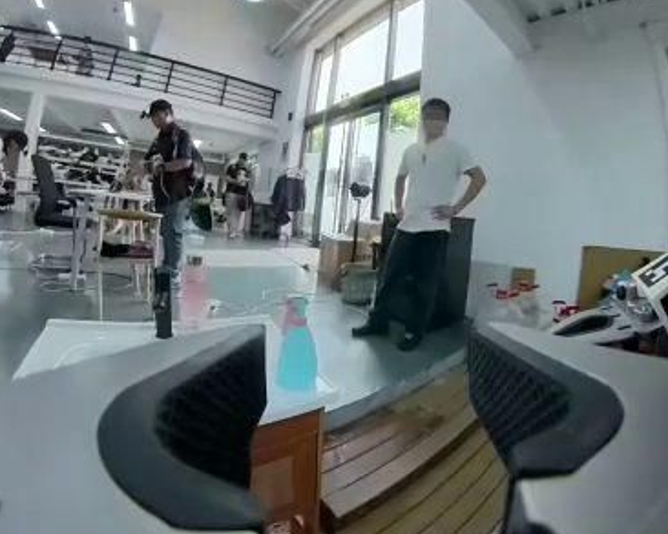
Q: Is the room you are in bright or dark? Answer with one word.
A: Bright
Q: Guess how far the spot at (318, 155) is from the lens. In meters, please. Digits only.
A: 5.37
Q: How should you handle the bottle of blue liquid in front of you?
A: Grip it gently around the body and keep it upright, without squeezing the trigger at the top.
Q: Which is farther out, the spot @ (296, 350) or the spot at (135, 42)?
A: spot at (135, 42)
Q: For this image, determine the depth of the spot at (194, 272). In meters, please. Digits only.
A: 0.70
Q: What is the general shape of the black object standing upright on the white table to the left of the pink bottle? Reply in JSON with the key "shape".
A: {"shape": "cylindrical"}
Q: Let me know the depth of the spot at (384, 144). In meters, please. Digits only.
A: 3.82
